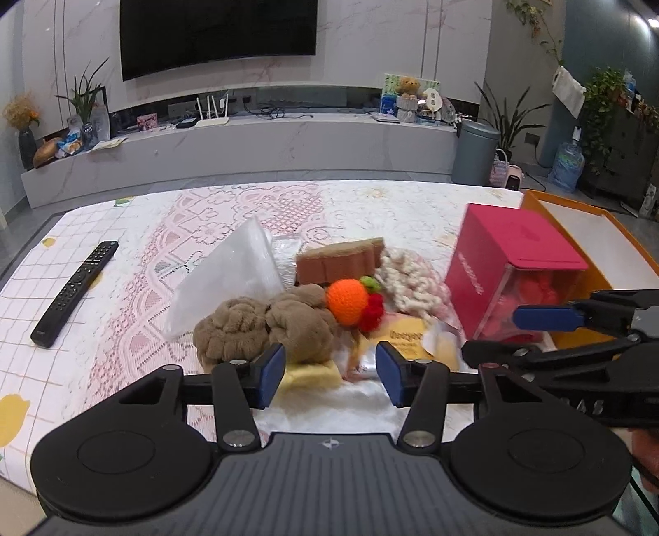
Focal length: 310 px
real distance the surface at (510,215) to the surface at (288,114) ... 162.9cm
camera depth of the surface at (564,289) ... 26.8cm
Distance (the surface at (88,393), the surface at (343,371)) ... 27.9cm
the surface at (435,96) ↔ the surface at (352,300) distance ... 188.0cm
which nearer the surface at (288,114) or the surface at (352,300) ... the surface at (352,300)
